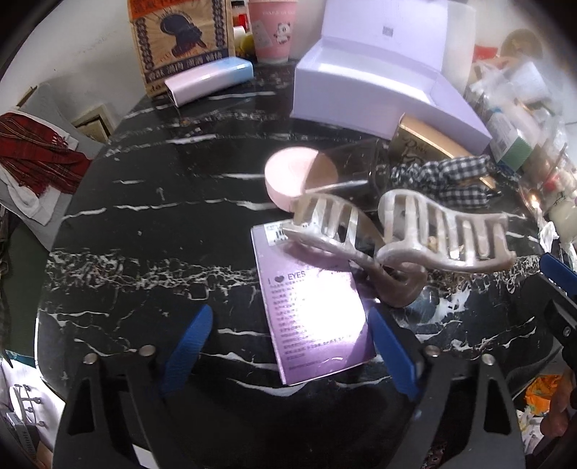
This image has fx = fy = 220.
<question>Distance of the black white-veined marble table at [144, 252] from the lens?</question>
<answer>Approximately 140 mm.</answer>
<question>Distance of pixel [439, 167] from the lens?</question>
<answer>Approximately 107 mm.</answer>
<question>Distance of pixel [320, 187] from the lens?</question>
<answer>Approximately 127 mm.</answer>
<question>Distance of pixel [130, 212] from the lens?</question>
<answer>Approximately 156 mm.</answer>
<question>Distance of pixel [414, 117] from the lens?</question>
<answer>Approximately 168 mm.</answer>
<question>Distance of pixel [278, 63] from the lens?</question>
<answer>Approximately 304 mm.</answer>
